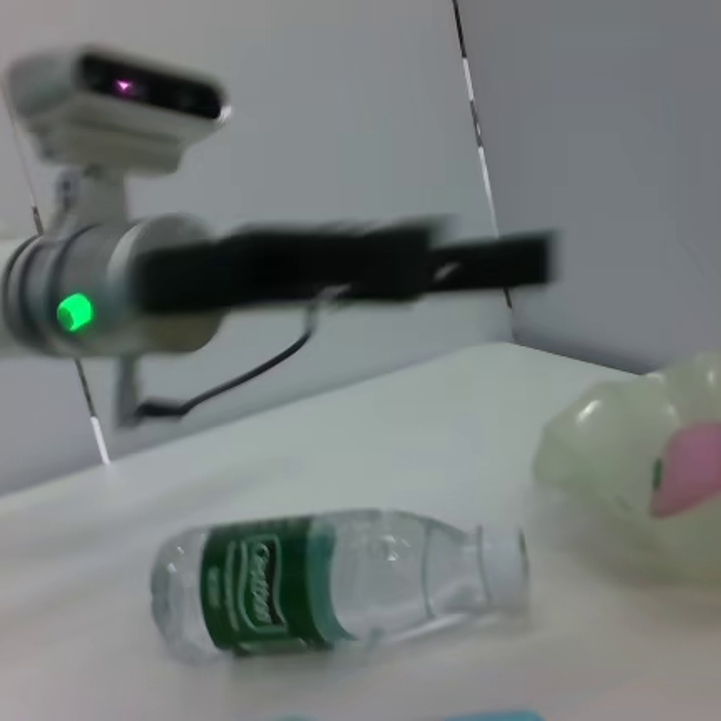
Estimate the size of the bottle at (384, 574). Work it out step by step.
True span: about 17.8 cm
Edge pixels: (153, 599), (525, 560)
Apparent span = sqrt((525 - 153)^2 + (599 - 560)^2) = 374 px
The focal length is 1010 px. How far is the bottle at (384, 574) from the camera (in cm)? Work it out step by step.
Depth = focal length * true span / apparent span = 1010 * 17.8 / 374 = 48.1 cm
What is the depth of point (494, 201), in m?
0.95
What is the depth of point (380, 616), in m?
0.47
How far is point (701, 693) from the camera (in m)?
0.40
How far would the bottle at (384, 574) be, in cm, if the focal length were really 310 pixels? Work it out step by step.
Depth = focal length * true span / apparent span = 310 * 17.8 / 374 = 14.8 cm
